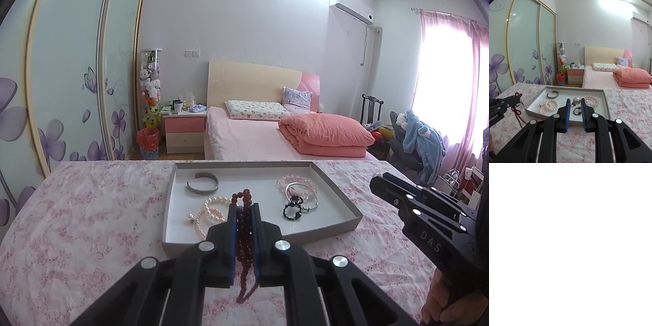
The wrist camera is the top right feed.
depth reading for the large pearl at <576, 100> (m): 0.12
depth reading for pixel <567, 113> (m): 0.09
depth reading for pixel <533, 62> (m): 1.36
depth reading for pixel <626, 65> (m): 1.74
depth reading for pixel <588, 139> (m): 0.18
